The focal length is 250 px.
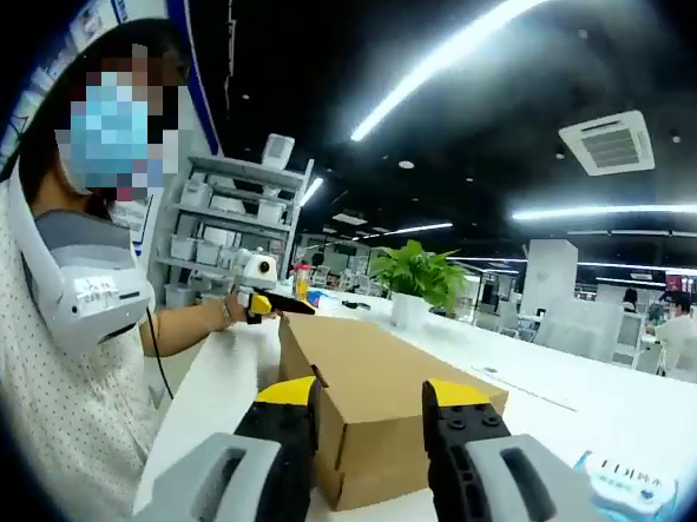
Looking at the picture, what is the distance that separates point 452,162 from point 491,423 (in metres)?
3.434

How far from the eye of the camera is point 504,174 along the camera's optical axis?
271.8 centimetres

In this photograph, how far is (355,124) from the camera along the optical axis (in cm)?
271.3

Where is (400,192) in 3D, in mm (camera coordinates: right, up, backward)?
(928, 1242, -4318)

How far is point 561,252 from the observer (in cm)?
393.9

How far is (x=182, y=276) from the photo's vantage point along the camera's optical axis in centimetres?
278.7

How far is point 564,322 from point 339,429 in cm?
126.4

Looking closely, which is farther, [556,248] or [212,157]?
[556,248]

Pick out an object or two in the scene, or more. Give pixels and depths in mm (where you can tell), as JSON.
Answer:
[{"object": "printed label", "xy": [625, 477]}, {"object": "white headset", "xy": [94, 295]}, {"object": "potted plant", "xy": [419, 271], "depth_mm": 861}]

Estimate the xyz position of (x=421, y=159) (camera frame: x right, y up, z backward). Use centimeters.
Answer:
(97.9, 139.2, -309.3)

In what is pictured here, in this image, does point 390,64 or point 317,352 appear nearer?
point 317,352

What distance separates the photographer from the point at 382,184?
13.658 feet

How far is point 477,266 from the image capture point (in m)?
5.103

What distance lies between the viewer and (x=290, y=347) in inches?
10.49

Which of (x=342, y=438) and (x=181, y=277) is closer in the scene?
(x=342, y=438)

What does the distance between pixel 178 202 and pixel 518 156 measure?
391.6 cm

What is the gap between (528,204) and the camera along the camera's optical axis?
122.36 inches

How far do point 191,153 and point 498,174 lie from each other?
3757mm
